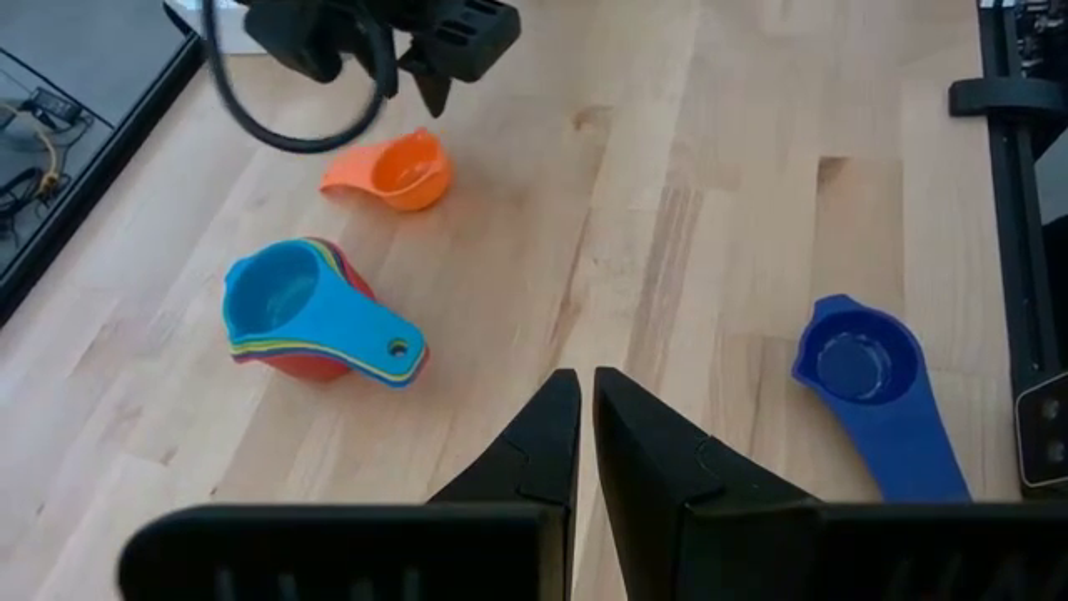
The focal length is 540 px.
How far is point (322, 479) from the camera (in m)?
0.323
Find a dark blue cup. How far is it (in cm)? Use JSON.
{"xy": [860, 371], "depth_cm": 26.9}
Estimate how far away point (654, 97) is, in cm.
40.6
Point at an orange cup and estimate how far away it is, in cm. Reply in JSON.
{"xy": [397, 172], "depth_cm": 40.4}
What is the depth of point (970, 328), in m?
0.274
